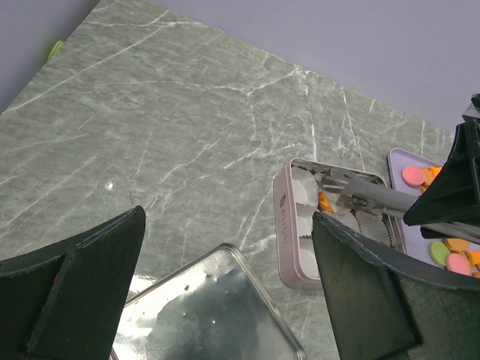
How wide should I open the fingers to get around the pink disc at column 414, row 176, in inches? Digits only.
1.7
